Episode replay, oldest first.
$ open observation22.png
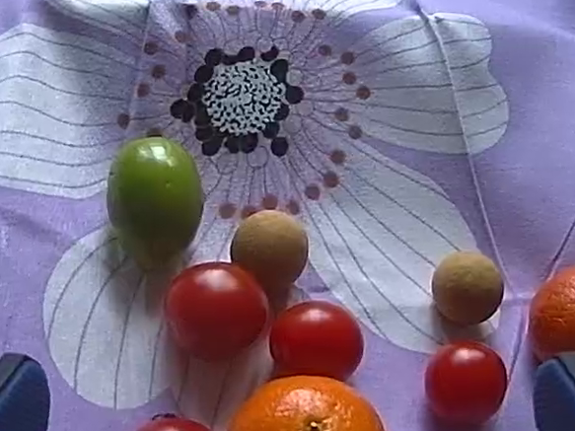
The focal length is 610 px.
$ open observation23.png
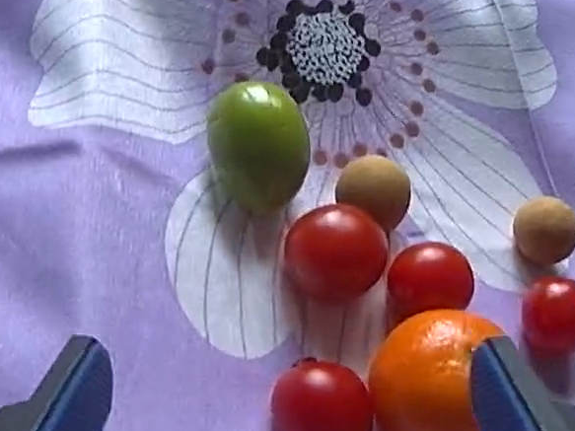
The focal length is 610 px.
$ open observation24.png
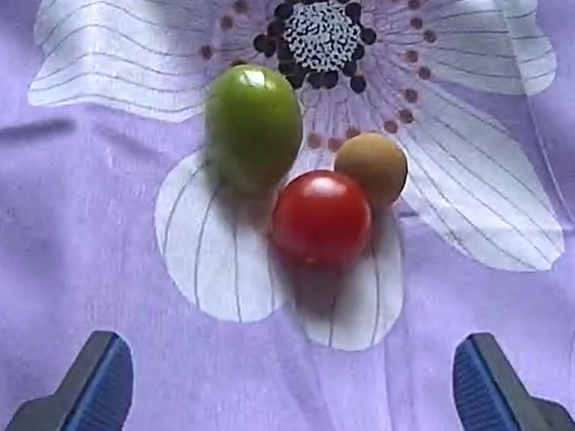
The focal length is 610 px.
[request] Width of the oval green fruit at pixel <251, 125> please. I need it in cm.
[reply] 3.2
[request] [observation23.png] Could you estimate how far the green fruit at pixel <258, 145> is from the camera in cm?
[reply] 18.9
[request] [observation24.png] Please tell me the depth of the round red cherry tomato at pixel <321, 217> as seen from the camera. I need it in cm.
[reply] 18.3
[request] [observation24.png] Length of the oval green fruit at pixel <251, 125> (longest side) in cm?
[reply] 4.5
